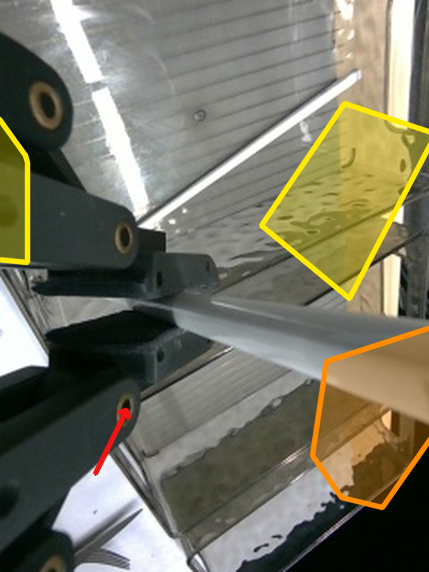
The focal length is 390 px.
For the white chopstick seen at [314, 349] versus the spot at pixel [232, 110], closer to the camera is the white chopstick seen at [314, 349].
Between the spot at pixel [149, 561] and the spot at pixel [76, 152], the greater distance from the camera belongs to the spot at pixel [149, 561].
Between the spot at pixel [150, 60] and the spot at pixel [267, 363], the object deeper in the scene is the spot at pixel [267, 363].
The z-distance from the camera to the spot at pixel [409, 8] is 22.4 centimetres.
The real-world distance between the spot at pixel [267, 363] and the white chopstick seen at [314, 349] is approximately 33.3 centimetres.
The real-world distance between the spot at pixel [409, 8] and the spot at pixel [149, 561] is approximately 55.4 centimetres.
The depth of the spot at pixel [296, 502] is 48.0 centimetres.
